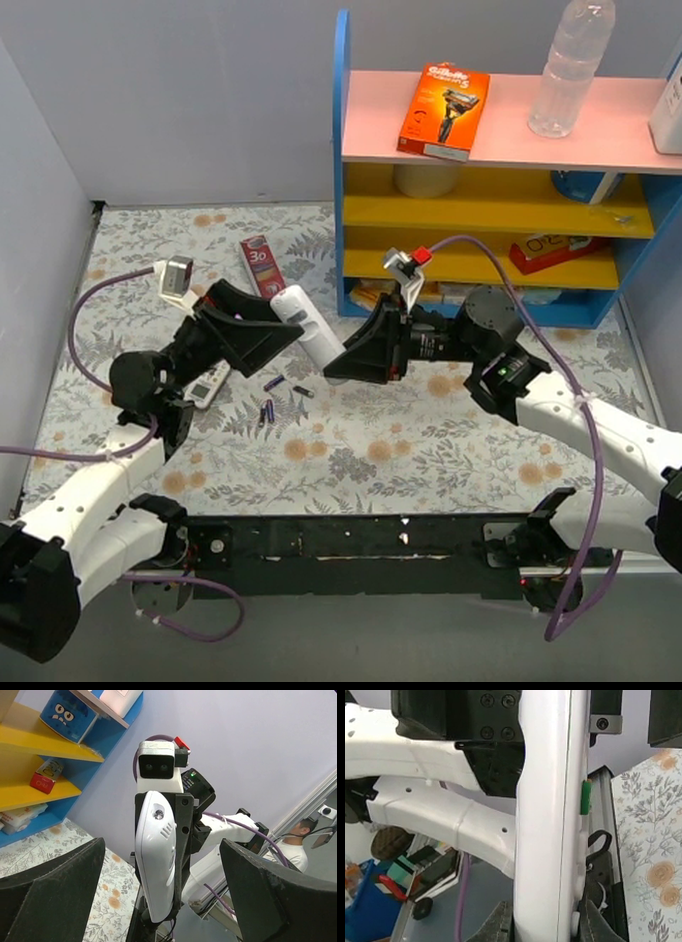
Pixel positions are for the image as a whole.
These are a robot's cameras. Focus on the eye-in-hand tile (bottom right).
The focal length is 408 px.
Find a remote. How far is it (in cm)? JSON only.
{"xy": [551, 810], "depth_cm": 10.4}
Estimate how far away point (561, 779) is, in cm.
10.2
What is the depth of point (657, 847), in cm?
56.1
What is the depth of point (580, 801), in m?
0.11
